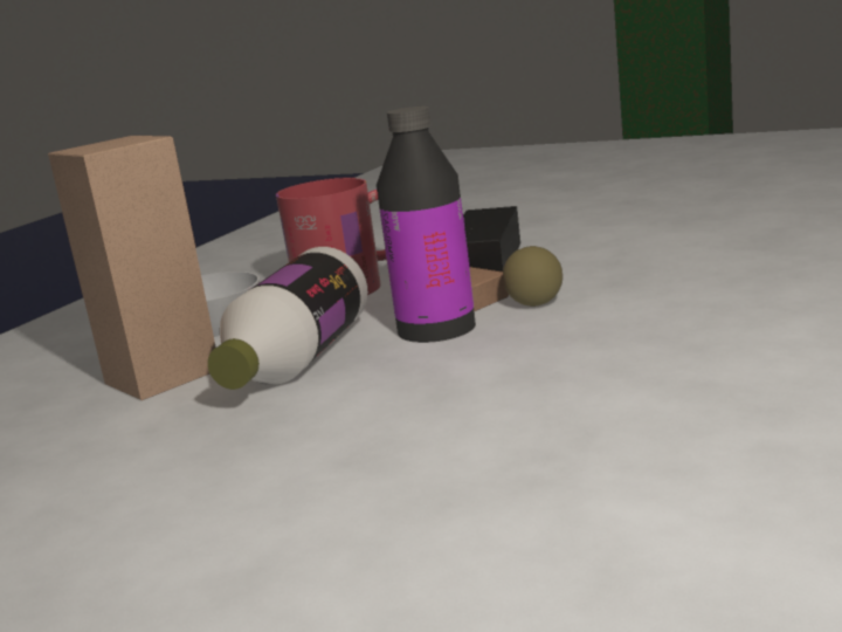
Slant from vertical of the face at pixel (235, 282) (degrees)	14
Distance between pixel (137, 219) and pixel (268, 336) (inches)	5
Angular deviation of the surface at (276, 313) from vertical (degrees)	41
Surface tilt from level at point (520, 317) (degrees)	0
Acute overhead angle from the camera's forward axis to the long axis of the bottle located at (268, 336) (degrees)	20
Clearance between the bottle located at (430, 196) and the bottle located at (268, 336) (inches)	1
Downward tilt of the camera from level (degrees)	18
